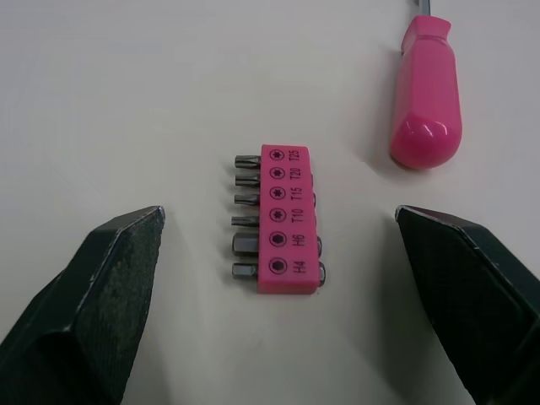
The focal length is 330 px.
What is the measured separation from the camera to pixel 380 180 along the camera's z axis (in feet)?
0.363

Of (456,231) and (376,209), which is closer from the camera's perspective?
(456,231)

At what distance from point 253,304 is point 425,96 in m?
0.085

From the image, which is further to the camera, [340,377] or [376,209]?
[376,209]

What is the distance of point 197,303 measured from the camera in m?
0.089

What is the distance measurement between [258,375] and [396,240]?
0.055m

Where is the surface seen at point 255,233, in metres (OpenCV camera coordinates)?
(-0.005, 0.009, 0.097)

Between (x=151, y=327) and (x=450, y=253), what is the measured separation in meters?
0.075

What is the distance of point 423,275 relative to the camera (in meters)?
0.083

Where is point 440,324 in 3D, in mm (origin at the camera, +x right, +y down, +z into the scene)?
(39, 28, 74)

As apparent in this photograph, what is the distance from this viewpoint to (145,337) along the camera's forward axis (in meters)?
0.083

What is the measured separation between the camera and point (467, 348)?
0.066 meters

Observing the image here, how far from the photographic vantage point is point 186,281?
0.300 ft

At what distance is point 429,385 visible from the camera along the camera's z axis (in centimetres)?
8.0

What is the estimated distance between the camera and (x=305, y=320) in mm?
87

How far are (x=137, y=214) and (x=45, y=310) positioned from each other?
0.034 metres
